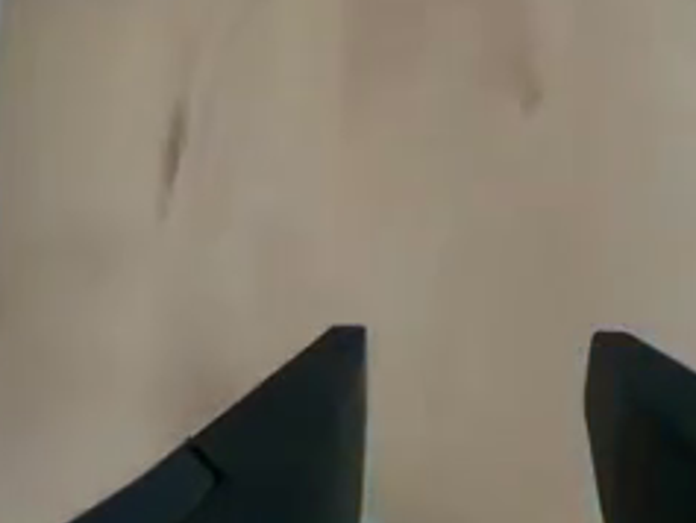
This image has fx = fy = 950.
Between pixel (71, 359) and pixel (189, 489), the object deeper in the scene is pixel (71, 359).
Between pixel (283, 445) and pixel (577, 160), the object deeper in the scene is pixel (577, 160).
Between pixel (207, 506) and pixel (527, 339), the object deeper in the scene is pixel (527, 339).
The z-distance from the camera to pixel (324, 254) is 0.22 m.
